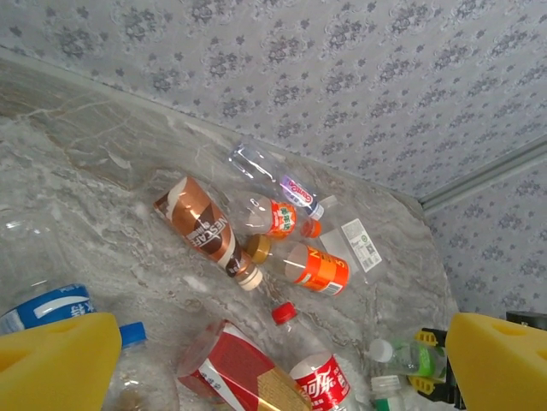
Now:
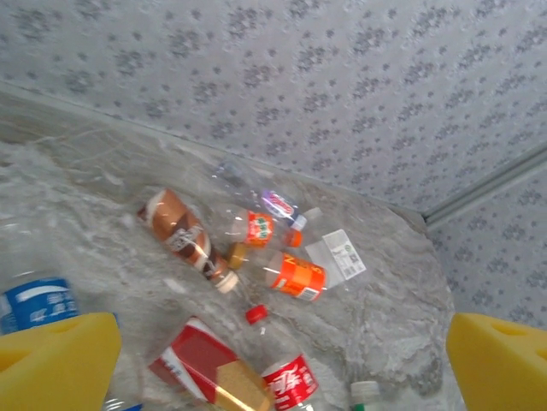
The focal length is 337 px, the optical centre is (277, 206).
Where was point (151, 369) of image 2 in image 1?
[180, 380]
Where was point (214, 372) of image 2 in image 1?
[254, 383]
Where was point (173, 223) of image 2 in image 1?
[197, 215]
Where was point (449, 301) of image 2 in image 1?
[447, 288]
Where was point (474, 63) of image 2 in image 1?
[507, 50]
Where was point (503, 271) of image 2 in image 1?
[498, 259]
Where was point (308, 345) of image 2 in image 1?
[329, 340]
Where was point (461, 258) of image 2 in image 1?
[456, 244]
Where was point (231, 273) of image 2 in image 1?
[255, 269]
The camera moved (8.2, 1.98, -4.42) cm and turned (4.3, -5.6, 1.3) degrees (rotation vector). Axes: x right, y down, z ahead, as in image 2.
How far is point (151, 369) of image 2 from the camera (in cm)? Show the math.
Match in image 1: (180, 380)
Lens distortion: small
Without the rotation = (180, 380) rotated by (-4.3, 5.6, -1.3) degrees = (216, 411)
Parallax in x = 216 - 151 = 65 px
Pixels from centre = 216 - 277 = -61 px
Depth = (focal length * move right - pixels from centre * move ahead) / parallax = (337 * 8.2 - (-61) * (-4.42)) / 65 = (2763.4 - 269.62) / 65 = 2493.78 / 65 = 38.4 cm
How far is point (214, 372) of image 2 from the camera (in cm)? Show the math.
Match in image 1: (254, 383)
Lens distortion: small
Without the rotation = (254, 383) rotated by (-4.3, 5.6, -1.3) degrees = (291, 417)
Parallax in x = 291 - 214 = 77 px
Pixels from centre = 291 - 277 = 14 px
Depth = (focal length * move right - pixels from centre * move ahead) / parallax = (337 * 8.2 - 14 * (-4.42)) / 77 = (2763.4 - (-61.88)) / 77 = 2825.28 / 77 = 36.7 cm
